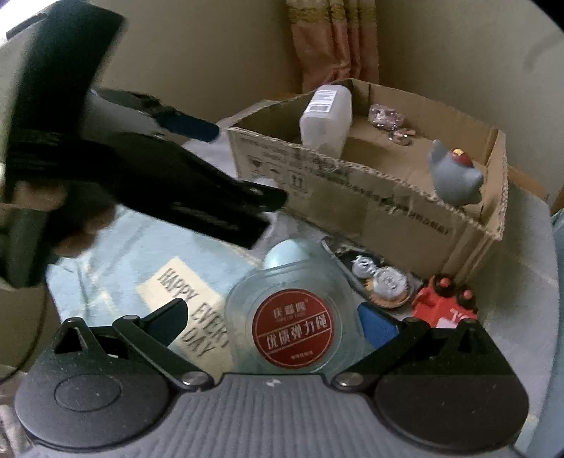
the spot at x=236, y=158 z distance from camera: 26 centimeters
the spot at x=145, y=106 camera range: 16 centimeters
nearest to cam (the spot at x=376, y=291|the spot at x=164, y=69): The spot at x=376, y=291
